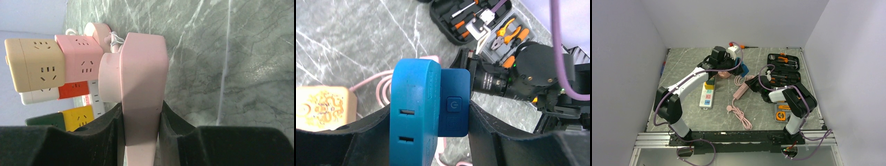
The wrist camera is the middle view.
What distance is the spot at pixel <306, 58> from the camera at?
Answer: 30.2 centimetres
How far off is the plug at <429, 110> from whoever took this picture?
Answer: 8.7 centimetres
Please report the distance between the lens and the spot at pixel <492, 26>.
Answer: 45.1 centimetres
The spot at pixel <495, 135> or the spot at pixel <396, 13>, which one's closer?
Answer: The spot at pixel <495, 135>
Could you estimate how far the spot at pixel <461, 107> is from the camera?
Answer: 12.3 centimetres
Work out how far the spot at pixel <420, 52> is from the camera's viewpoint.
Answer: 37.8 centimetres
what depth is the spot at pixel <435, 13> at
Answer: 40.0 centimetres
